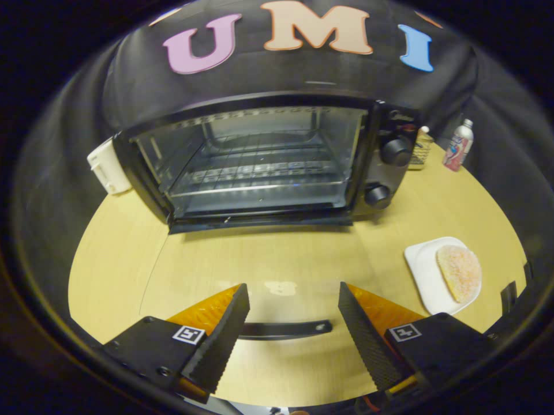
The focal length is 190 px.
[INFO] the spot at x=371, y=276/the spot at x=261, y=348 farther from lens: spot at x=371, y=276
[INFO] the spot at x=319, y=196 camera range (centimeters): 26.0
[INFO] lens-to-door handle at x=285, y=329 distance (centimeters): 16.7
